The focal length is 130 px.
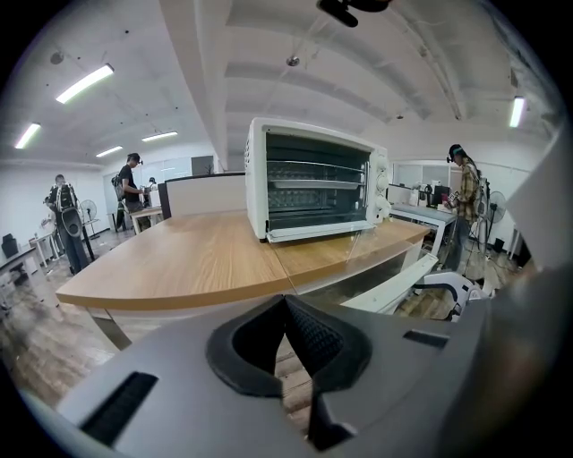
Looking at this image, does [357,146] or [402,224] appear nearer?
[357,146]

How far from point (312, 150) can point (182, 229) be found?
1.739 ft

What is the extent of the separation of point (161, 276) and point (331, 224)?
39.8 centimetres

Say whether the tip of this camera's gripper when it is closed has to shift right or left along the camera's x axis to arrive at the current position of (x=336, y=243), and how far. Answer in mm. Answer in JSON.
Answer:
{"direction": "right", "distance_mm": 120}

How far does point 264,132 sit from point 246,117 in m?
5.230

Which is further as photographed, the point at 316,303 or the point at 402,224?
the point at 402,224

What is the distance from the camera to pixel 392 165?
4447 millimetres

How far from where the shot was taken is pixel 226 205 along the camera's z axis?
0.855 metres

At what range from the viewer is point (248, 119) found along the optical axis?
12.719 ft

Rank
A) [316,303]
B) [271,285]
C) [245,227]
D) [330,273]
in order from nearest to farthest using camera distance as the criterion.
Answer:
[316,303] → [271,285] → [330,273] → [245,227]

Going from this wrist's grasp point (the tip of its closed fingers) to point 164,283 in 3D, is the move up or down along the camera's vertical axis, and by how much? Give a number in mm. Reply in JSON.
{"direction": "down", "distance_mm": 30}

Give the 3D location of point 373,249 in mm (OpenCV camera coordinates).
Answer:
(206, 44, 271)

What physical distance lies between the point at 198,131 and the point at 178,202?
5037 millimetres

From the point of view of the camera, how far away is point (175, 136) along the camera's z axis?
3472 mm

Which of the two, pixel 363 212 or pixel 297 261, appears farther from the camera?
pixel 363 212

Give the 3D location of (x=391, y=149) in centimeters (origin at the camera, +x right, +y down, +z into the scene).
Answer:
(409.7, -302.2, 382.8)

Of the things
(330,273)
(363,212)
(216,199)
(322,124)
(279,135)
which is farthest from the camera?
(322,124)

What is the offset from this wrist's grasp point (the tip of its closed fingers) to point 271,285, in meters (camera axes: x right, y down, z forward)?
(-0.024, 0.028, 0.076)

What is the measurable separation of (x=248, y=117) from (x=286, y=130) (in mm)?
5205

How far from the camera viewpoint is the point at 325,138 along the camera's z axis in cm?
27.0

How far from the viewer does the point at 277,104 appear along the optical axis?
3189 millimetres

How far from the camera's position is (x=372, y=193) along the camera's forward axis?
14.17 inches

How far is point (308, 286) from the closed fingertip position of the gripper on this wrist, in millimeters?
118

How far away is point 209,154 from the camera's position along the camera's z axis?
418.1 centimetres

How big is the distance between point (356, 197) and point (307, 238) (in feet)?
0.759

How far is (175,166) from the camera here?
386.9 centimetres

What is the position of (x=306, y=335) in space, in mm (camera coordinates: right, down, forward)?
(16, 70, 76)
